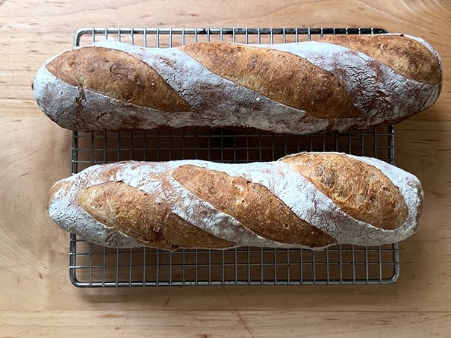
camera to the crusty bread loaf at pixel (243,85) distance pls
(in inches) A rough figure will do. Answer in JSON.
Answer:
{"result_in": 25}
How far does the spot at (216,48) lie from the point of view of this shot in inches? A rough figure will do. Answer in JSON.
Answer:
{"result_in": 25}
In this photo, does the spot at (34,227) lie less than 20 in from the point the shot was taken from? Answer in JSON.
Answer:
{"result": false}
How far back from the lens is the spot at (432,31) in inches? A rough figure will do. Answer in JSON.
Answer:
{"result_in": 28}
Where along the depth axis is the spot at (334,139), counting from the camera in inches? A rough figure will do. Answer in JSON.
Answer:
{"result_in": 28}
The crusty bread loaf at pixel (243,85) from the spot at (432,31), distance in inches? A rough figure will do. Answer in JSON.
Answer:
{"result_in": 9}
